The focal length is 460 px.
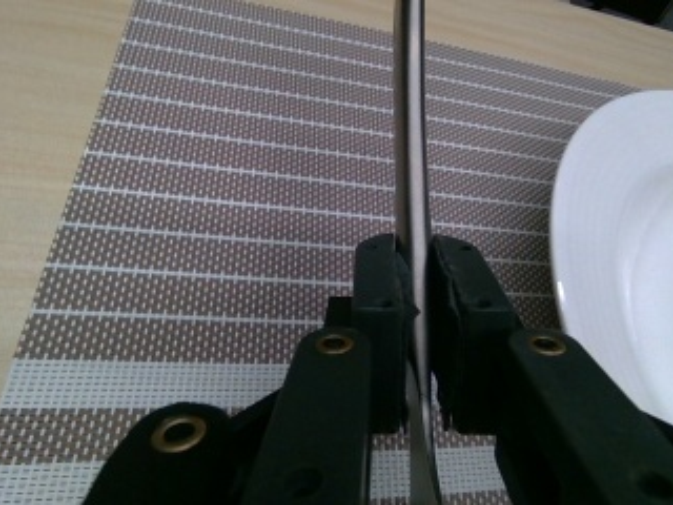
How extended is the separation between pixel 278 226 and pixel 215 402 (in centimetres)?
5.5

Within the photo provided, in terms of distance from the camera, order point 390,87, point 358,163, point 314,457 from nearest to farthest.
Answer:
1. point 314,457
2. point 358,163
3. point 390,87

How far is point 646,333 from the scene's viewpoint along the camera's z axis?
0.475 ft

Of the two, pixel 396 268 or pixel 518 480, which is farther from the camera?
pixel 396 268

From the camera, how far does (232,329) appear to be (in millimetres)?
127

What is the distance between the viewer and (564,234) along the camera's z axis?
12.2 centimetres

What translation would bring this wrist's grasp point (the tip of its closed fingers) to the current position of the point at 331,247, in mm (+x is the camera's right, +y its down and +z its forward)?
(-21, -9, 34)

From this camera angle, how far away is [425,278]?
0.094m

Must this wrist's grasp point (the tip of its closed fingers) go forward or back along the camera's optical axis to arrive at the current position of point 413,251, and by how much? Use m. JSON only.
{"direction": "back", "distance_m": 0.018}

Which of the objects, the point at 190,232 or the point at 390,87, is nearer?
the point at 190,232

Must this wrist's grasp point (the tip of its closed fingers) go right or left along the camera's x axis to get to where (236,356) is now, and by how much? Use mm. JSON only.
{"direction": "left", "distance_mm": 46}

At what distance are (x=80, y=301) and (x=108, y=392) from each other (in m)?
0.025

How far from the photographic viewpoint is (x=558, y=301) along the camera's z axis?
11.1 cm

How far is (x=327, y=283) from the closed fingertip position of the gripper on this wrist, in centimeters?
3.6

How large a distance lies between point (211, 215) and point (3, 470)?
77 millimetres

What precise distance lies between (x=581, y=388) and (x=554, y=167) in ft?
0.497

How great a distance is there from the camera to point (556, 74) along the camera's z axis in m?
0.221

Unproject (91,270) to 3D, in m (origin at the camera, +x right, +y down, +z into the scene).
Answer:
(-0.065, 0.005, 0.128)

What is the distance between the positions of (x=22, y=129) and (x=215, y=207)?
0.061 m

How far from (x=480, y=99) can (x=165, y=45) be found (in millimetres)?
129

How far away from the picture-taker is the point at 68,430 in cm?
10.9

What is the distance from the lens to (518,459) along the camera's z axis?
6.9cm

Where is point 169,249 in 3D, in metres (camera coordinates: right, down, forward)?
(-0.047, -0.001, 0.135)

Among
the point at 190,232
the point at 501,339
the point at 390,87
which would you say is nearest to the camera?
the point at 501,339

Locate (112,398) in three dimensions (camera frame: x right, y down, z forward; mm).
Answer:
(-53, 35, 114)

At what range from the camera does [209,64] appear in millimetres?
173

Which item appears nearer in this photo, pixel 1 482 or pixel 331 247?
pixel 1 482
